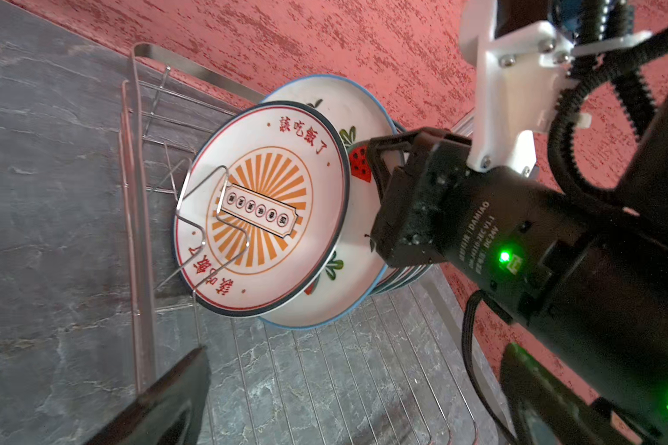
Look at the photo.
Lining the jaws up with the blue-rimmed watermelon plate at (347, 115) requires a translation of zero centimetres to the left and three centimetres up.
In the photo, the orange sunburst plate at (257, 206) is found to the left of the gripper.
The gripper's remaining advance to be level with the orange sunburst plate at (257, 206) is seventeen centimetres.
